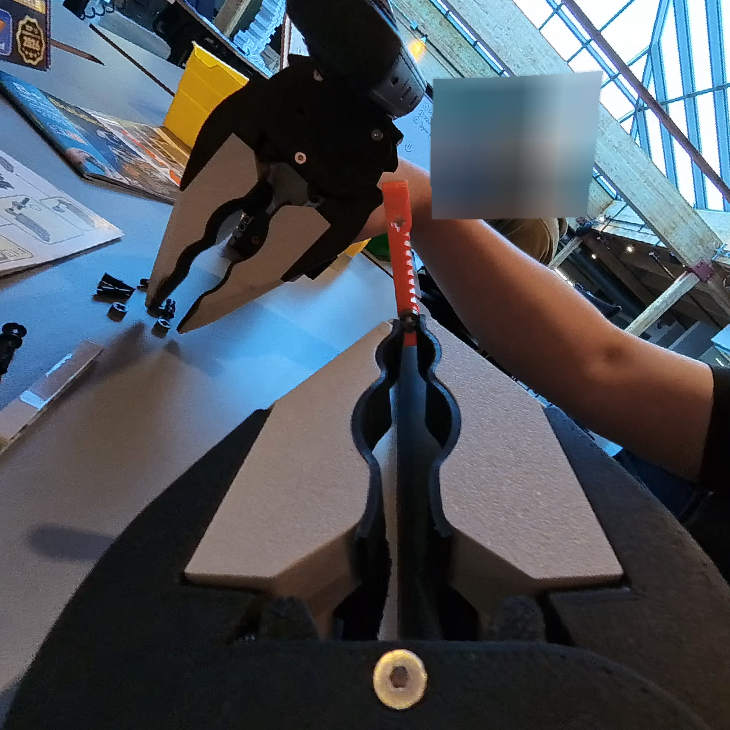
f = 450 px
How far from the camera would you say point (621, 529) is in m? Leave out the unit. 0.066
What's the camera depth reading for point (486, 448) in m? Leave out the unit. 0.084
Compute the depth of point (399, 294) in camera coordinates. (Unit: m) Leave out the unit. 0.151
